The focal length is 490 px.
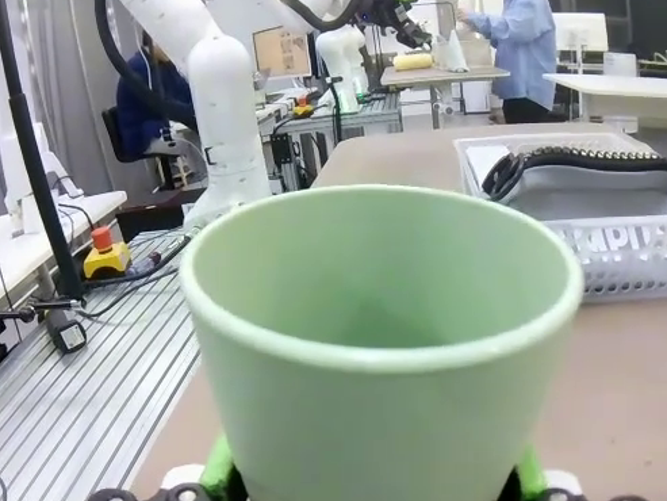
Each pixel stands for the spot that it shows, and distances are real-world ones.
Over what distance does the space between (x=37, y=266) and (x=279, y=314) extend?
0.821 meters

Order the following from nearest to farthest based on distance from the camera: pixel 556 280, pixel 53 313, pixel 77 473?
pixel 556 280 < pixel 77 473 < pixel 53 313

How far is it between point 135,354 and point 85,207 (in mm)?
523

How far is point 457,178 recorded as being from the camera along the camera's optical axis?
692mm

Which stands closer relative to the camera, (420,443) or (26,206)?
(420,443)

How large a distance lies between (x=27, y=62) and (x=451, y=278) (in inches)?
144.42

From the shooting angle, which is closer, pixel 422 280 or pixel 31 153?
pixel 422 280

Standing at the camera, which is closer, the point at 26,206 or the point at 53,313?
the point at 53,313

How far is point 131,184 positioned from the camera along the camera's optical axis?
12.541 feet

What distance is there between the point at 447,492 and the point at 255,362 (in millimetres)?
49

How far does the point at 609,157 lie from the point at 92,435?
598 millimetres

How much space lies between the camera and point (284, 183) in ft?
7.818

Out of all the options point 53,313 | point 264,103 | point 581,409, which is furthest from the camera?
point 264,103

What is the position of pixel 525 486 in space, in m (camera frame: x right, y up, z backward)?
(0.050, -0.061, -0.110)

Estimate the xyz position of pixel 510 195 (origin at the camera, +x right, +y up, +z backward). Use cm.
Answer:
(13.0, 4.1, -34.5)

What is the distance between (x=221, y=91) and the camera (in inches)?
30.27

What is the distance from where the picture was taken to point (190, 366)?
60.3cm

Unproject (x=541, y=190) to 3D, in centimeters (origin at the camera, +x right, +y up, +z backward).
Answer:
(16.1, 4.8, -35.6)

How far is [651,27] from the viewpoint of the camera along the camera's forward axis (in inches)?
172.95

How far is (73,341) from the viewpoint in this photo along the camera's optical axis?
2.194 ft

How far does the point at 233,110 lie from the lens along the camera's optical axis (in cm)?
79.8

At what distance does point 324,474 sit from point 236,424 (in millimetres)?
22

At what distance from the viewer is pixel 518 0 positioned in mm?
1837
